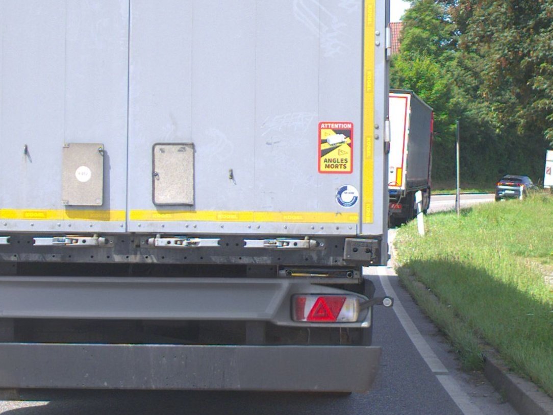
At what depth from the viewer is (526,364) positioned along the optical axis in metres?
11.9

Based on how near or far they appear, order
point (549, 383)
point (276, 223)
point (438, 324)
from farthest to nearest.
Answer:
point (438, 324) → point (549, 383) → point (276, 223)

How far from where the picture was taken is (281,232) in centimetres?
860

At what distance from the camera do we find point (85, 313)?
28.8 feet

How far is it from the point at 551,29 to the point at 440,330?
91.6 feet

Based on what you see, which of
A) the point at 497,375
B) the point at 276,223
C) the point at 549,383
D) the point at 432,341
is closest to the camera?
the point at 276,223

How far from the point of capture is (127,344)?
364 inches

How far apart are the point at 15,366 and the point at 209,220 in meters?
1.31

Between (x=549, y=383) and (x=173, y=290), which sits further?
(x=173, y=290)

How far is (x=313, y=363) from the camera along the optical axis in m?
8.77

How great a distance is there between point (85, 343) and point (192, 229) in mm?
1444

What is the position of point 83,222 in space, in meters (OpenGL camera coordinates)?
(-0.94, -0.07, -8.52)

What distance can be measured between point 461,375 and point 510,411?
1.95m

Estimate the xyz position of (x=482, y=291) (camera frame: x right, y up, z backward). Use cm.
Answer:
(215, -86, -1828)

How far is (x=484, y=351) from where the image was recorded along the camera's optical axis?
43.1 feet

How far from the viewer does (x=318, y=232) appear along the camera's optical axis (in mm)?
8527

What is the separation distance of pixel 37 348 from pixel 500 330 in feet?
17.8

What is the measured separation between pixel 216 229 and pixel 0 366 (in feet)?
4.22

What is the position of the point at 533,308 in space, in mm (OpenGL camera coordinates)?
(2337, -909, -15933)

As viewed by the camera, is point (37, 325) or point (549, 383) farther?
point (549, 383)

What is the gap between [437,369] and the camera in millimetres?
13288

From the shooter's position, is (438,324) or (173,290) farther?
(438,324)

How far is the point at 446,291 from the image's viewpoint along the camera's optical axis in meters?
19.4
